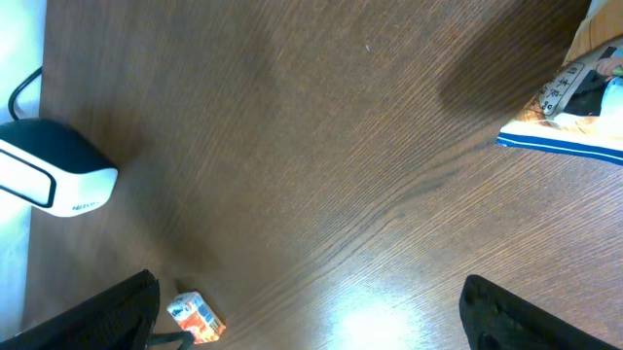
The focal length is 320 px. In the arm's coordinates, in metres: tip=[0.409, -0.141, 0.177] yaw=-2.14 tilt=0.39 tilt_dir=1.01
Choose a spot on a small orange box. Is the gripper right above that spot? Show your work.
Small orange box: pixel (193, 315)
Where the gripper would land: (398, 128)
Offset right in the image ~ -0.239 m
Offset up in the image ~ -0.286 m
Image right, in the arm's axes = (cos(yaw), sin(yaw)) = (cos(-2.14), sin(-2.14)) = (-0.539, -0.842)
Image up, in the arm's axes = (-sin(yaw), cos(yaw)) = (0.842, -0.539)
Move = offset right * image right + offset up * image up = -0.239 * (-0.539, -0.842) + (-0.286) * (0.842, -0.539) = (-0.112, 0.355) m
Target = tip + move = (0.409, -0.141) + (-0.112, 0.355) = (0.297, 0.214) m
Length of the move = sqrt((-0.112)**2 + 0.355**2) = 0.372 m
Lined up (within 0.02 m)? 0.372 >= 0.02, so no
